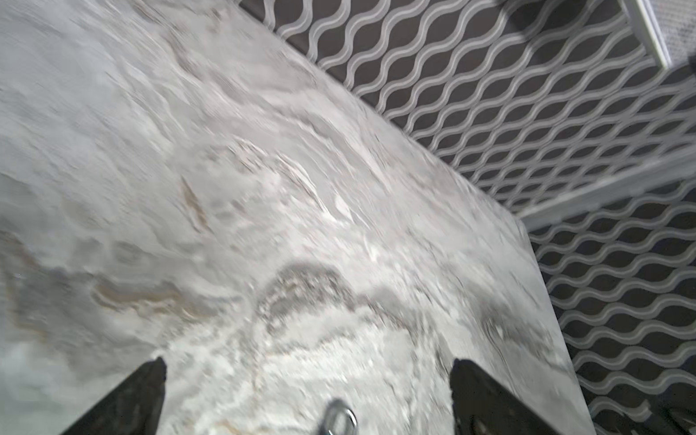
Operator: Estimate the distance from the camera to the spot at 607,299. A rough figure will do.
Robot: 74 centimetres
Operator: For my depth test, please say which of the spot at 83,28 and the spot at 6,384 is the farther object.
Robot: the spot at 83,28
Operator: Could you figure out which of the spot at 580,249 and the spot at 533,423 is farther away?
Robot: the spot at 580,249
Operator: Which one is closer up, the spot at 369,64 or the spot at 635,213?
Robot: the spot at 369,64
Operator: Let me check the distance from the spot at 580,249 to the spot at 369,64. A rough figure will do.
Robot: 68 centimetres
